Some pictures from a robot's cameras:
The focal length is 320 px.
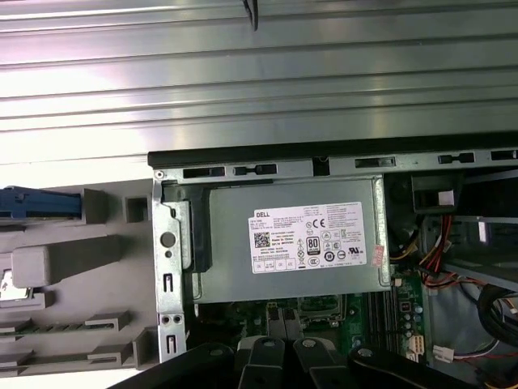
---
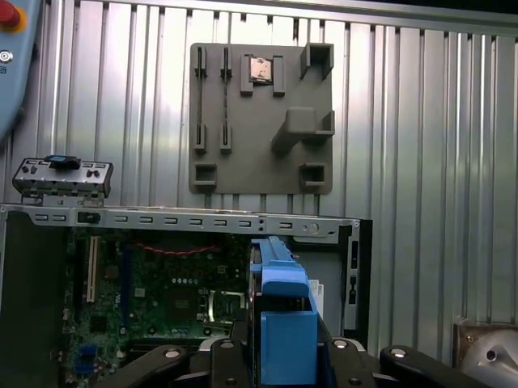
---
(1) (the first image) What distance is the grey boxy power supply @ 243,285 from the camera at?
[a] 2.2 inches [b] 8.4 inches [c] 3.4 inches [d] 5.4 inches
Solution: b
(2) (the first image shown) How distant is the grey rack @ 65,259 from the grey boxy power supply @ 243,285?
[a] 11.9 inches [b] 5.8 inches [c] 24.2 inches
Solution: b
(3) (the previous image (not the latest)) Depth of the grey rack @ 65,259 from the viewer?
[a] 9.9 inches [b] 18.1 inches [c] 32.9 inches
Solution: a
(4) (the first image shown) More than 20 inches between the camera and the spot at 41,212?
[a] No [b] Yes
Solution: a
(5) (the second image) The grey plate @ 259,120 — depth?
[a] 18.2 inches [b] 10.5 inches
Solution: a
